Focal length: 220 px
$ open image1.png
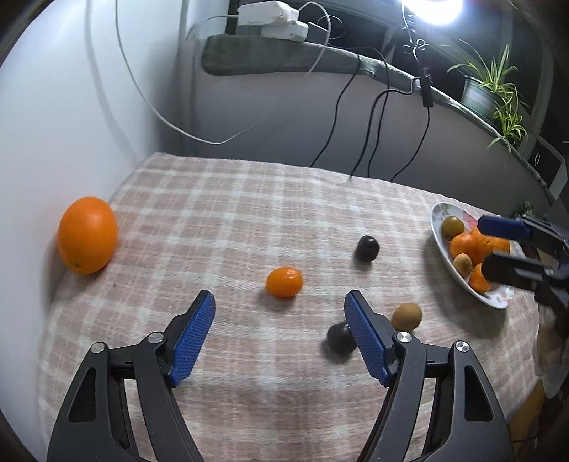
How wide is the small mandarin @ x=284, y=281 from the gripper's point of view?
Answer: 29 mm.
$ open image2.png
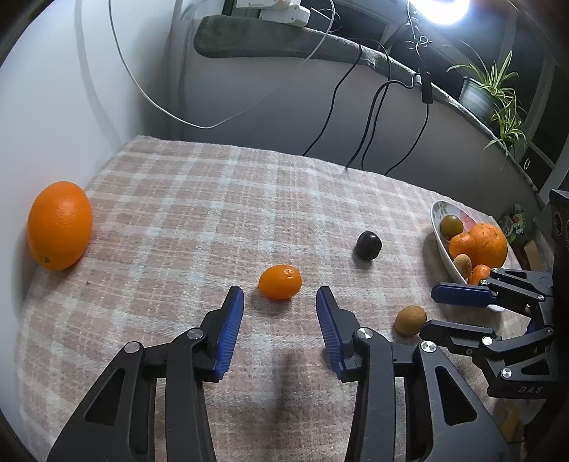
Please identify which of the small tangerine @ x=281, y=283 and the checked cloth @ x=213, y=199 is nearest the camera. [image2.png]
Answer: The small tangerine.
